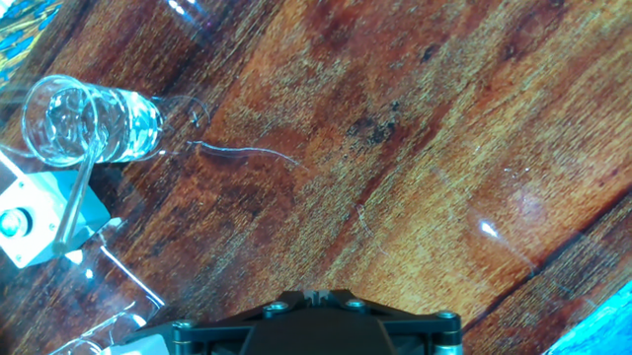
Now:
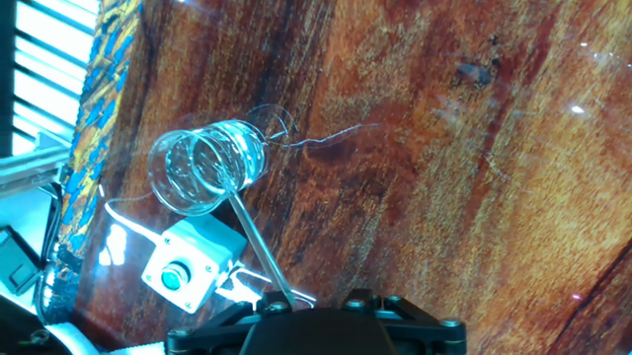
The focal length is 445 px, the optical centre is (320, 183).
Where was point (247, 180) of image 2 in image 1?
[127, 154]
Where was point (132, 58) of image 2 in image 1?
[65, 4]
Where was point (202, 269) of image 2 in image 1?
[46, 226]
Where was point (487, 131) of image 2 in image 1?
[366, 185]
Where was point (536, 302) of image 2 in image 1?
out of view
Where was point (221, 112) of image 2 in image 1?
[131, 84]
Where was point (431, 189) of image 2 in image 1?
[301, 223]
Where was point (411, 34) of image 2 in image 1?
[327, 75]
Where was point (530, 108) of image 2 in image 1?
[408, 178]
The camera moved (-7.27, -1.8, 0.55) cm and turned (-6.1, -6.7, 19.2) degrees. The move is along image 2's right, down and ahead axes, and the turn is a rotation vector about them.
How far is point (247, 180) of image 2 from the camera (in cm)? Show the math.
In image 1: (127, 154)
Lens distortion: small
Corrected for the turn = (127, 154) rotated by (6.1, 6.7, -19.2) degrees = (178, 164)
Disparity in x = 178 - 247 = -69 px
Pixels from centre = 178 - 320 = -142 px
Depth = (focal length · move right - pixels from centre · move ahead) / disparity = (445 · (-7.27) - (-142) · 0.55) / (-69) = (-3235.15 - (-78.1)) / (-69) = -3157.05 / (-69) = 45.8 cm
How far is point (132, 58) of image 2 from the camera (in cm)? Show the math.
In image 1: (65, 4)
Lens distortion: small
Corrected for the turn = (65, 4) rotated by (6.1, 6.7, -19.2) degrees = (71, 46)
Disparity in x = 71 - 132 = -61 px
Pixels from centre = 71 - 320 = -249 px
Depth = (focal length · move right - pixels from centre · move ahead) / disparity = (445 · (-7.27) - (-249) · 0.55) / (-61) = (-3235.15 - (-136.95)) / (-61) = -3098.2 / (-61) = 50.8 cm
